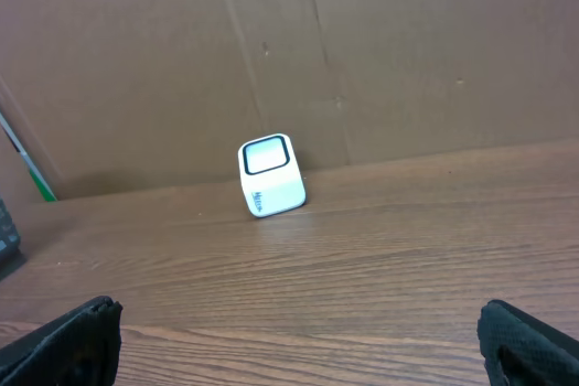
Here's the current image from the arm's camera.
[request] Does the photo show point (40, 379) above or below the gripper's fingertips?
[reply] Below.
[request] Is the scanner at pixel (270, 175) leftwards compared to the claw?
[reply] Yes.
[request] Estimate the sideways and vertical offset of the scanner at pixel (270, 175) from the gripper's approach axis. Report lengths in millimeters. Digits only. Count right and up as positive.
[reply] -60, -137
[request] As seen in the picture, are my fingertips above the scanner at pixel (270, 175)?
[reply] No.
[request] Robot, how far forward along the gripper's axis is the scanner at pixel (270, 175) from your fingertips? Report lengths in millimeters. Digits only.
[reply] 420
